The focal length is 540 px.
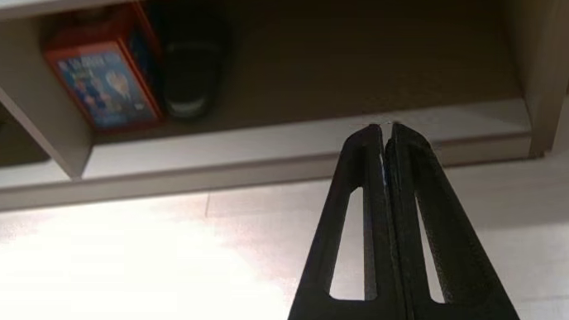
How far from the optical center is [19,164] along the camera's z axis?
105.6cm

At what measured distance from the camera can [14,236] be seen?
3.437 ft

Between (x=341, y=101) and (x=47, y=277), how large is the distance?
1.960 feet

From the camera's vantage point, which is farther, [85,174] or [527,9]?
[85,174]

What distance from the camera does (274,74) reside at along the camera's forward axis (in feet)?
3.419

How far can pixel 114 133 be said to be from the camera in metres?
1.042

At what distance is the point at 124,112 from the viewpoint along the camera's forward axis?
100.9 centimetres

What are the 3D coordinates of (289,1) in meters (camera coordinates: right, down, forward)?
(0.013, -0.342, 1.164)

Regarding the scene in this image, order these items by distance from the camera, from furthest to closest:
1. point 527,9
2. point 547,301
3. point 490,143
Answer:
point 490,143 > point 527,9 > point 547,301

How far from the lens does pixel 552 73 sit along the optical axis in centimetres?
73.0

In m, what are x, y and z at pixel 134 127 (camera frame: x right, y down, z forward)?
(-0.275, -0.061, 1.037)

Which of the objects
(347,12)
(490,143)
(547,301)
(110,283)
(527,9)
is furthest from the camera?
(347,12)

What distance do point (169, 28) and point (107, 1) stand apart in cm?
36.8

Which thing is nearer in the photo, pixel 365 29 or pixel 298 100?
pixel 298 100

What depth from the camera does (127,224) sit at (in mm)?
999

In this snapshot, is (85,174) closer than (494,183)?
No

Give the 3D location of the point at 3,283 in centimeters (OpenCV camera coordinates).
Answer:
(-48.7, 21.5, 98.9)

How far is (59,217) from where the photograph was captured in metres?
1.047

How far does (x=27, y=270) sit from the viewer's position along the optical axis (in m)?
0.993

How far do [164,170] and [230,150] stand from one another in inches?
4.70

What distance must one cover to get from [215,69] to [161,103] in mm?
117

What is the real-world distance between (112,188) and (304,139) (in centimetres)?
36.4

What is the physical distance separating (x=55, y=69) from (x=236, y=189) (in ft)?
1.186
